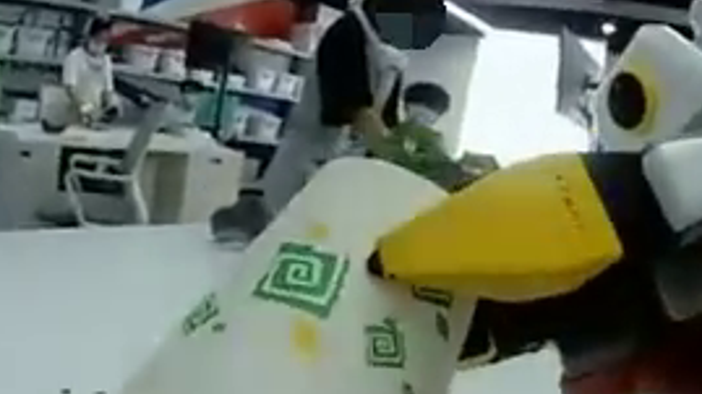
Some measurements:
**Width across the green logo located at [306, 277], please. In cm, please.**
1.5 cm

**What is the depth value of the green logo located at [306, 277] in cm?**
10.8 cm

